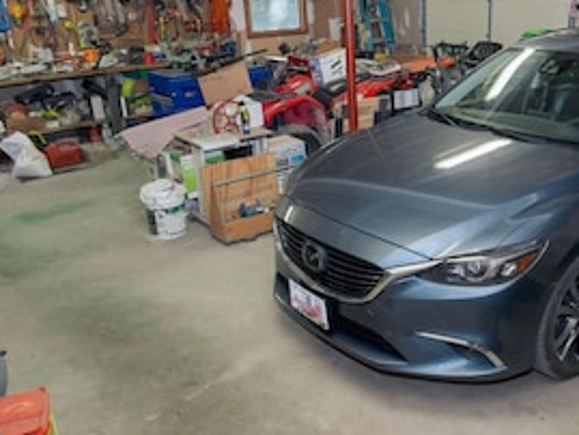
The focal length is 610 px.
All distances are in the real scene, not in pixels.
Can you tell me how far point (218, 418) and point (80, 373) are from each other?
0.80 m

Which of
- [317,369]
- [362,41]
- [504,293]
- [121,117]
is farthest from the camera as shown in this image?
[362,41]

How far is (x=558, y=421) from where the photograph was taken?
233cm

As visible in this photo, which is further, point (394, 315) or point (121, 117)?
point (121, 117)

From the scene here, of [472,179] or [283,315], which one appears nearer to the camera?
[472,179]

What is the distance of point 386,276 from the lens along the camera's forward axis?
229 cm

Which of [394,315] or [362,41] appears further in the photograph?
[362,41]

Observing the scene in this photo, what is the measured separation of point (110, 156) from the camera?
269 inches

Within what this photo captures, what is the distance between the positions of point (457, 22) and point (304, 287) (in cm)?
713

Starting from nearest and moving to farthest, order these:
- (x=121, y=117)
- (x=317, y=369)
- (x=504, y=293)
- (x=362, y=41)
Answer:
(x=504, y=293) → (x=317, y=369) → (x=121, y=117) → (x=362, y=41)

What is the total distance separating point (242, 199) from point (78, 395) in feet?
5.85

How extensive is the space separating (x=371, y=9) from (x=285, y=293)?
295 inches

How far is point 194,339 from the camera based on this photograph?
322 cm

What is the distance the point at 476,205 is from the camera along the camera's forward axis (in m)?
2.29

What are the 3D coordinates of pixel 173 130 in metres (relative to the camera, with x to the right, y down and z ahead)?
(-0.88, -0.71, 5.15)

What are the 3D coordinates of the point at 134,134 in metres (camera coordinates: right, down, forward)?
(-1.19, -0.68, 5.22)

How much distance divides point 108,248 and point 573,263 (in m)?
3.16

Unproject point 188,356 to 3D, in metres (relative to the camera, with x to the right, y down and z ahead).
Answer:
(-0.45, 0.66, 3.09)

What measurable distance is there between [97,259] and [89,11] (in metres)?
4.10

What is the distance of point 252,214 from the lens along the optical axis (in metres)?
4.35

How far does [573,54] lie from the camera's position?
3.02 metres

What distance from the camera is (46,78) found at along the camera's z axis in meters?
6.56

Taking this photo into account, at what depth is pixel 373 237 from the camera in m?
2.38
